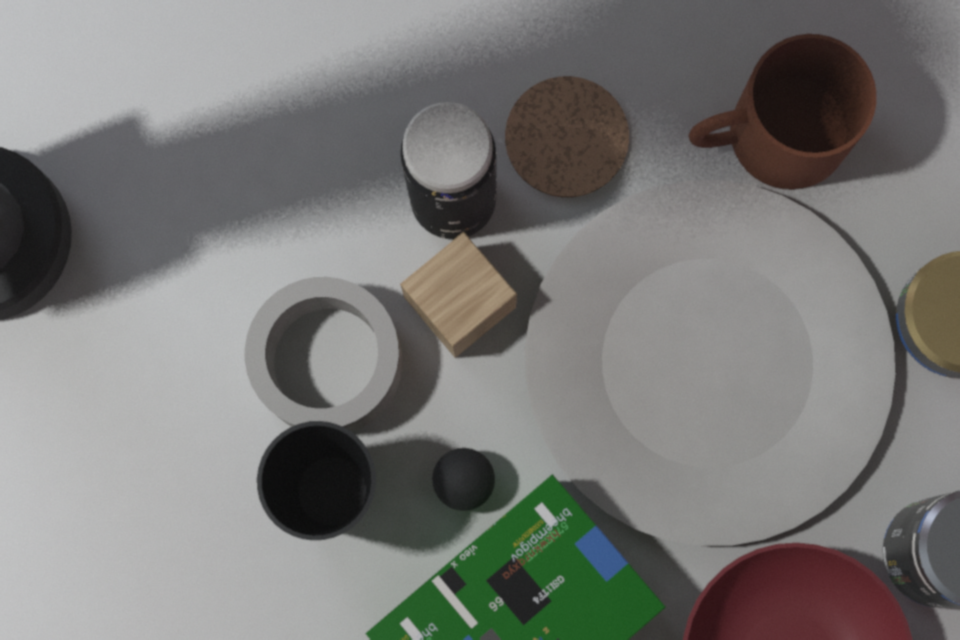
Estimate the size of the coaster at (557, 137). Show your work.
Real size ≈ 8.7 cm
Endpoints: (505, 137), (628, 137)
Apparent size = 628 - 505 = 123 px
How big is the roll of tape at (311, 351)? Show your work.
Real size ≈ 10.6 cm
Endpoints: (245, 346), (401, 359)
Apparent size = √((401 - 245)² + (359 - 346)²) = 157 px
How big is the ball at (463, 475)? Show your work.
Real size ≈ 4.1 cm
Endpoints: (463, 448), (463, 510)
Apparent size = 510 - 448 = 62 px
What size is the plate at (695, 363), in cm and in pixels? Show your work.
Real size ≈ 25.3 cm
Endpoints: (525, 363), (894, 363)
Apparent size = 894 - 525 = 369 px
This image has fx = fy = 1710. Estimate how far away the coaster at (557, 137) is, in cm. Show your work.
Distance = focal length · real size / apparent size = 1710 · 8.7 / 123 = 121.0 cm
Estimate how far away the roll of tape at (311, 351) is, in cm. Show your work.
Distance = focal length · real size / apparent size = 1710 · 10.6 / 157 = 115.5 cm
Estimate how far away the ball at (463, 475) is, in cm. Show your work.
Distance = focal length · real size / apparent size = 1710 · 4.1 / 62 = 113.1 cm
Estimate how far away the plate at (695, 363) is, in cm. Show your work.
Distance = focal length · real size / apparent size = 1710 · 25.3 / 369 = 117.2 cm
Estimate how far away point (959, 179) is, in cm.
120.9
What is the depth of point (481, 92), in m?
1.223
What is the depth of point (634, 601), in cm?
109.9
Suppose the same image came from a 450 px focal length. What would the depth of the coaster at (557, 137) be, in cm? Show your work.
Distance = focal length · real size / apparent size = 450 · 8.7 / 123 = 31.8 cm
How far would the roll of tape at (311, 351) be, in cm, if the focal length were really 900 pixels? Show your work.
Distance = focal length · real size / apparent size = 900 · 10.6 / 157 = 60.8 cm
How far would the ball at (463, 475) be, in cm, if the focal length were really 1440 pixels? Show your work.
Distance = focal length · real size / apparent size = 1440 · 4.1 / 62 = 95.2 cm
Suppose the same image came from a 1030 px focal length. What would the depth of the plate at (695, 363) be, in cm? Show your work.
Distance = focal length · real size / apparent size = 1030 · 25.3 / 369 = 70.6 cm
